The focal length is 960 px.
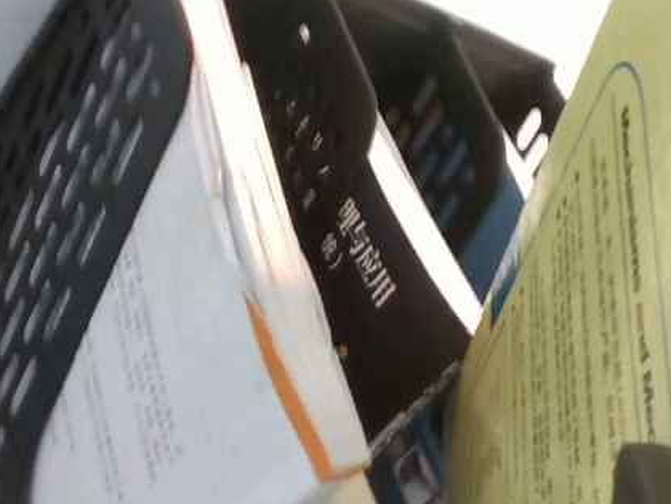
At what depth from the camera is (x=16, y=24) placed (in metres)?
0.401

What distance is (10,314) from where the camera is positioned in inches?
15.60

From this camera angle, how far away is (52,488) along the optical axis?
1.176 feet

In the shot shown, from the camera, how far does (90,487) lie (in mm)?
340

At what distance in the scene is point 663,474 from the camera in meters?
0.097

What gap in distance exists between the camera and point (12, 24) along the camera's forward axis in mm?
401

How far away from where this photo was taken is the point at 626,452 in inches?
4.15
